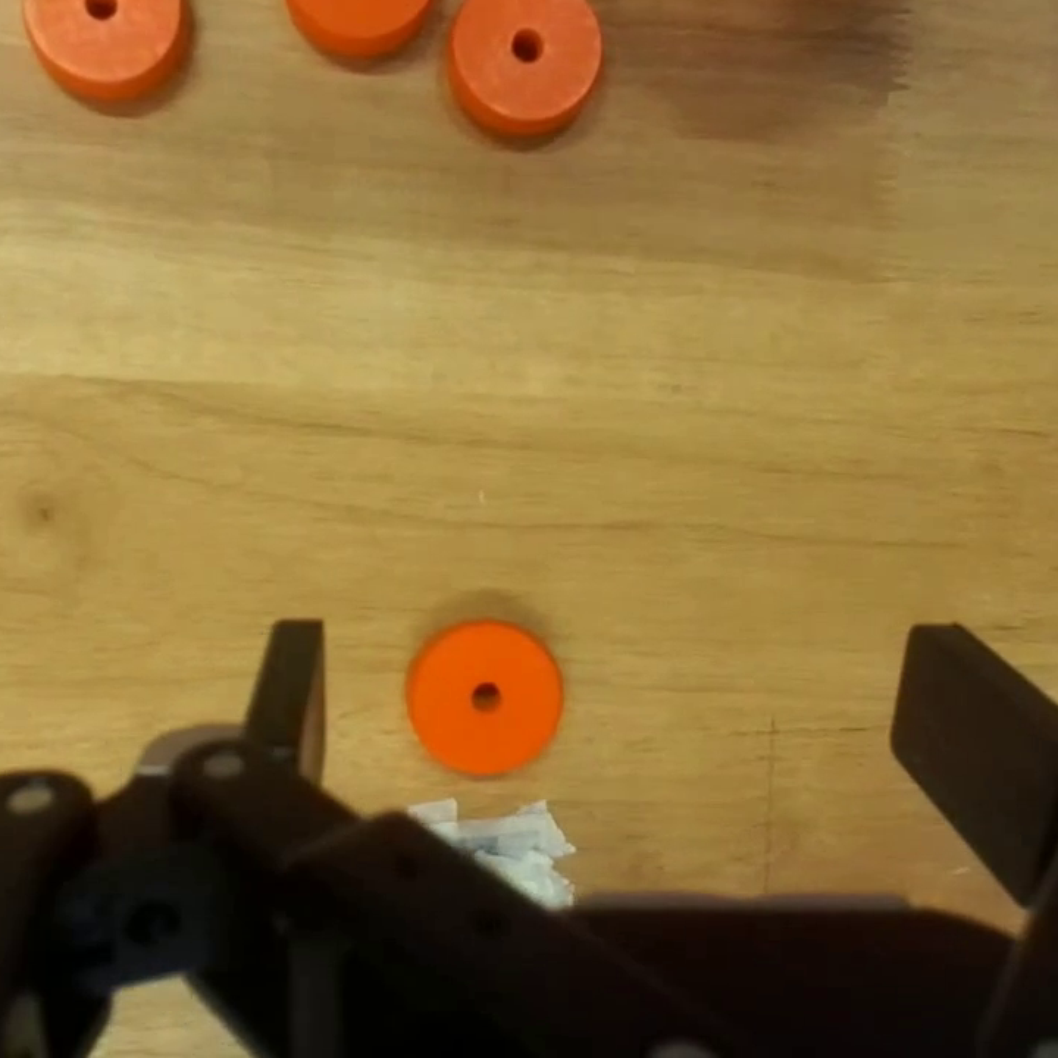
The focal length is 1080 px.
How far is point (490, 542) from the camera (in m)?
0.264
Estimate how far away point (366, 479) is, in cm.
26.1
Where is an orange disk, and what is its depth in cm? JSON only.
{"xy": [485, 673], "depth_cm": 25.4}
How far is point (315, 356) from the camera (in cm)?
25.9
